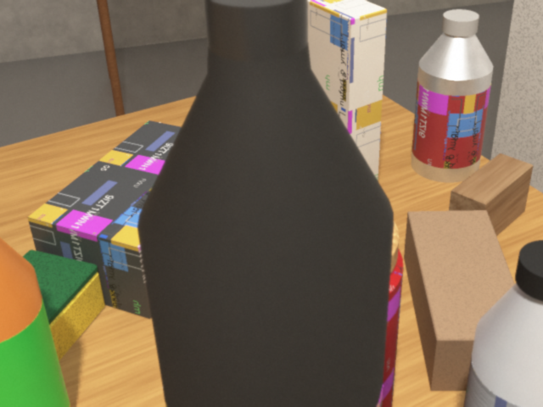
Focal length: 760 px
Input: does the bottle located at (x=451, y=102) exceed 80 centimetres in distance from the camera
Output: no
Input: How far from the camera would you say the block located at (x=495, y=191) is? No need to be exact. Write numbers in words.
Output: sixty centimetres
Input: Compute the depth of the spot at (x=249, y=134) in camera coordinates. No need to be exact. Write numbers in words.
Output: twenty-two centimetres
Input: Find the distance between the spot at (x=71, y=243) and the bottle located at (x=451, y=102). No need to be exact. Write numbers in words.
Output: thirty-four centimetres
